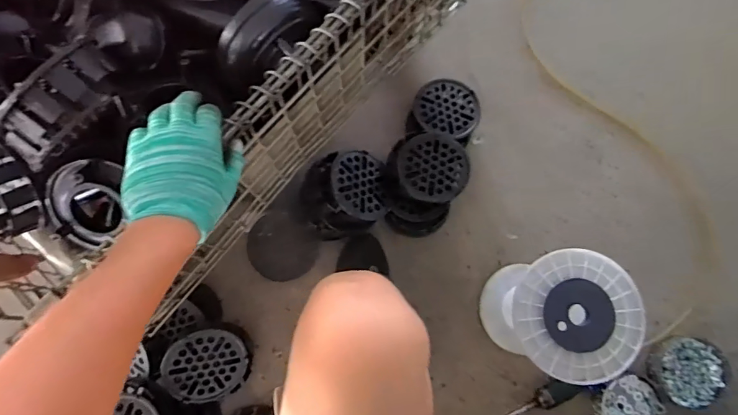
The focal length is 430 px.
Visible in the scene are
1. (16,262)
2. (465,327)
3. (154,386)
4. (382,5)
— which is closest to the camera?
(16,262)

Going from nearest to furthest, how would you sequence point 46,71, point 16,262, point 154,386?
point 16,262
point 46,71
point 154,386

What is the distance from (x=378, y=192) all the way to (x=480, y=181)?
0.778ft

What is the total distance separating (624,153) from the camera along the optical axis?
3.009ft

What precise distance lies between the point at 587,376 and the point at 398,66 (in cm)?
57.4

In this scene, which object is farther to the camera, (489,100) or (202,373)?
(489,100)

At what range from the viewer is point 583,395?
81.0cm

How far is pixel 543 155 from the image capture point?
2.944 feet

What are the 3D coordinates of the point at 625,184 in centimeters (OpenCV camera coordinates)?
(52.7, -4.6, 89.2)

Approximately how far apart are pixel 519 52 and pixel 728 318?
912 millimetres

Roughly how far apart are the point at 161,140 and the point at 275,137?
0.539 ft

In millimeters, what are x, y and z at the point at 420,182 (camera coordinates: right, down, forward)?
(96, -45, 798)

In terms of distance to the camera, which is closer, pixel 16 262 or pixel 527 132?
pixel 16 262

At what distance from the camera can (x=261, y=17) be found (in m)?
0.508

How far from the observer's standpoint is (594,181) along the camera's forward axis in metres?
0.883

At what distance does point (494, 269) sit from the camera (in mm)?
871

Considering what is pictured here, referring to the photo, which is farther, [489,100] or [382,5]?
[489,100]

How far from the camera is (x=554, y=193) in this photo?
0.891m

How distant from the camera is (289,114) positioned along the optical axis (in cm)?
57.0

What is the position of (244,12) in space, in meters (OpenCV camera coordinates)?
(-0.145, -0.228, 0.508)

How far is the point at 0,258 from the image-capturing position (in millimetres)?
368

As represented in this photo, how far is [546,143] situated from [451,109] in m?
0.211

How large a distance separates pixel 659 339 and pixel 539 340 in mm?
353
